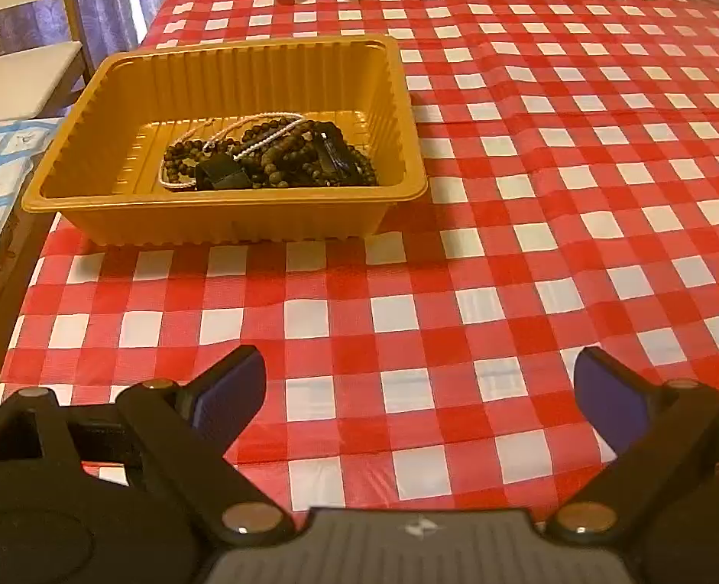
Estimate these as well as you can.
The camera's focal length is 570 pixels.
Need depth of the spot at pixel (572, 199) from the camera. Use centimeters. Roughly 41.5 centimeters from the viewpoint.
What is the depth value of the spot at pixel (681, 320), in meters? Looks like 0.337 meters.
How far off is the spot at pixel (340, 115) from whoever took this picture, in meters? 0.495 meters, roughly.
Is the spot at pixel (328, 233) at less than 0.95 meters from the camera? yes
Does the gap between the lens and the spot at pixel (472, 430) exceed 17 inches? no
